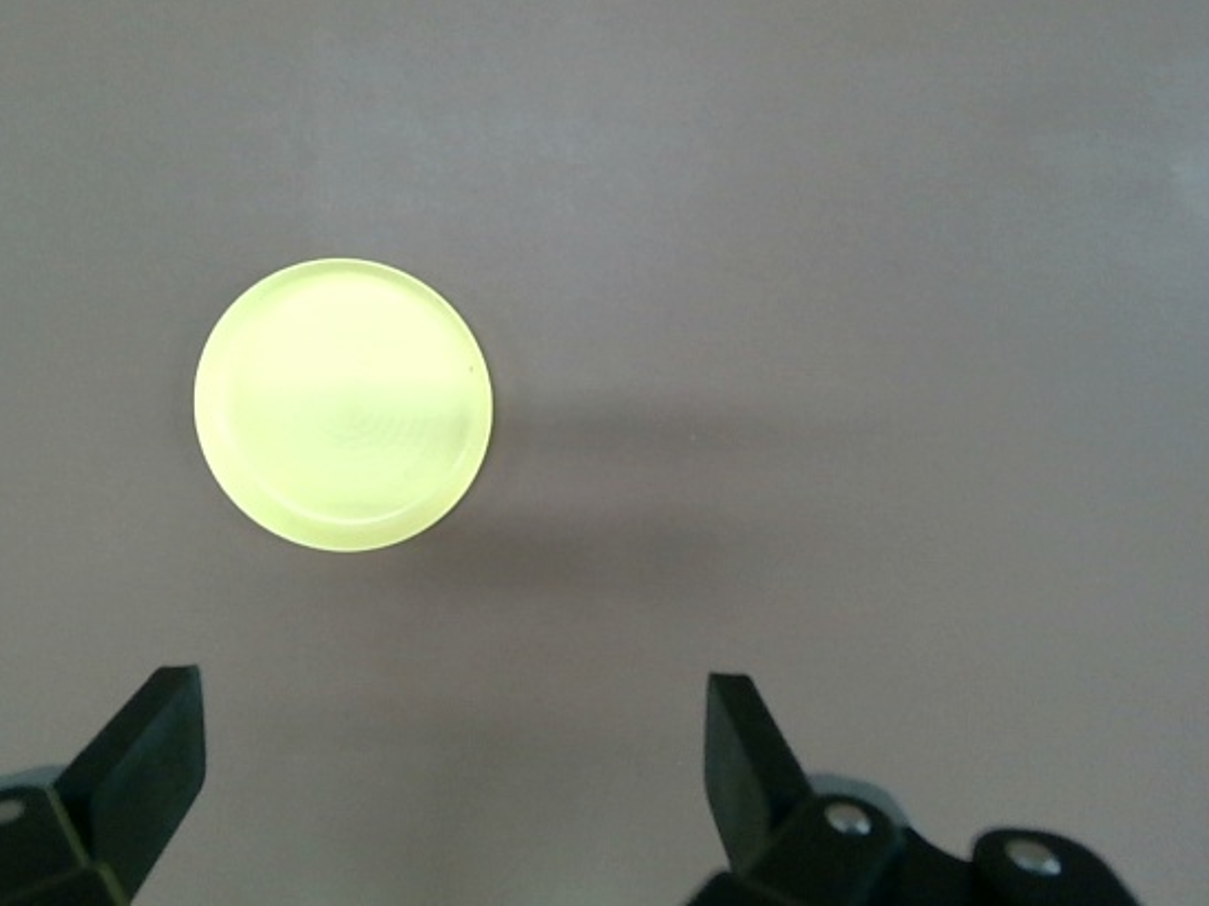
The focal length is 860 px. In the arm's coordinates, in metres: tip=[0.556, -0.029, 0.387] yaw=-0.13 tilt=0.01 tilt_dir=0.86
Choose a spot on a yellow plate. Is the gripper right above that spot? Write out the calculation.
Yellow plate: pixel (345, 403)
Where the gripper would land: (491, 410)
Error right in the picture ≈ -0.092 m
Error up in the picture ≈ 0.005 m
Picture right, in the arm's axes = (cos(yaw), sin(yaw)) = (cos(-0.13), sin(-0.13)) = (0.992, -0.130)
Picture up, in the arm's axes = (-sin(yaw), cos(yaw)) = (0.130, 0.992)
Move = error right × picture right + error up × picture up = -0.092 × (0.992, -0.130) + 0.005 × (0.130, 0.992) = (-0.091, 0.017) m
Target = tip + move = (0.556, -0.029) + (-0.091, 0.017) = (0.465, -0.012) m
Length of the move = √((-0.091)² + 0.017²) = 0.093 m
Lined up (within 0.02 m)? 0.093 ≥ 0.02, so no
